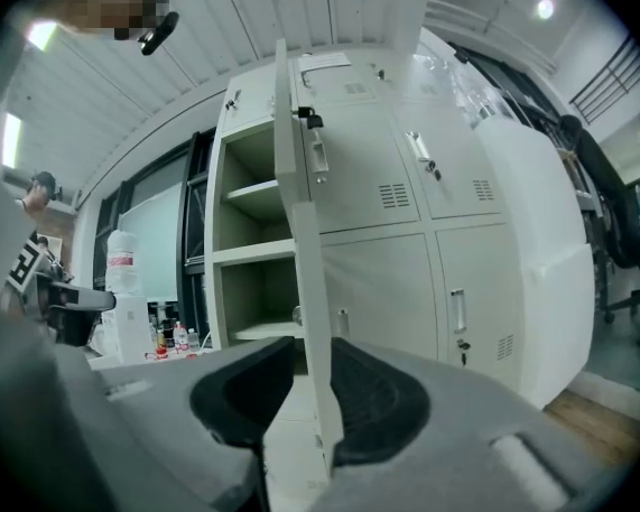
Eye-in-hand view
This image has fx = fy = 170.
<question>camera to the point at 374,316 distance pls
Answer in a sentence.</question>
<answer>In this image, the depth of the point at 374,316 is roughly 14.4 inches.</answer>
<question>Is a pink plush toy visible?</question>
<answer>no</answer>
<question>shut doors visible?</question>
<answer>yes</answer>
